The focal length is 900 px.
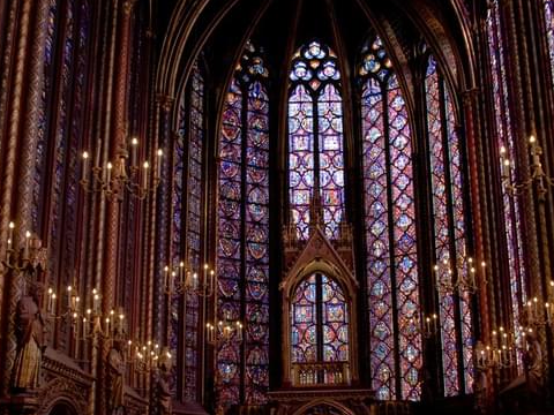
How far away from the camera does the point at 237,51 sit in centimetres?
3611

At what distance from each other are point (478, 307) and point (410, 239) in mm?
5734

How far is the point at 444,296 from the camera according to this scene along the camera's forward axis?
32.3 meters

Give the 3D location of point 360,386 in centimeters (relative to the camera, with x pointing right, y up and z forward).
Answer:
(279, -599, 2986)

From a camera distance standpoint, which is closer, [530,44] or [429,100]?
[530,44]

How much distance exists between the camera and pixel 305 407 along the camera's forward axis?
97.0ft

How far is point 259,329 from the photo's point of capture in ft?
112

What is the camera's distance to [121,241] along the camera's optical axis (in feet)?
83.1

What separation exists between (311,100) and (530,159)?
51.5ft

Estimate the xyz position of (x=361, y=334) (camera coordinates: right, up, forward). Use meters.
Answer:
(3.17, -4.77, 33.46)

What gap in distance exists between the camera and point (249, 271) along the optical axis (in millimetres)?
34811

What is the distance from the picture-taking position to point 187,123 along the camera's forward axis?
3435 centimetres

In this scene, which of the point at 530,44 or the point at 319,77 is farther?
the point at 319,77

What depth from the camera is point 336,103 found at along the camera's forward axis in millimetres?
37200

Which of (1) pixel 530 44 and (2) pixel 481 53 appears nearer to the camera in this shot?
(1) pixel 530 44

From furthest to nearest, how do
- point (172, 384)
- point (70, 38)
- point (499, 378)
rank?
1. point (172, 384)
2. point (499, 378)
3. point (70, 38)

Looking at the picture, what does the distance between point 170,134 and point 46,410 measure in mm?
15585

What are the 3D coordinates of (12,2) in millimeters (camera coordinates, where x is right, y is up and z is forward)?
(-4804, 3720, 16540)

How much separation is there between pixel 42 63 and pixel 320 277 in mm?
18076

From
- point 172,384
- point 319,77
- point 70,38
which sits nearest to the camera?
point 70,38

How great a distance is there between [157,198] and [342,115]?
34.0ft

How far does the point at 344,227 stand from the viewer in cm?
3292

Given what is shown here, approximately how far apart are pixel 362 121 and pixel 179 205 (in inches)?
342
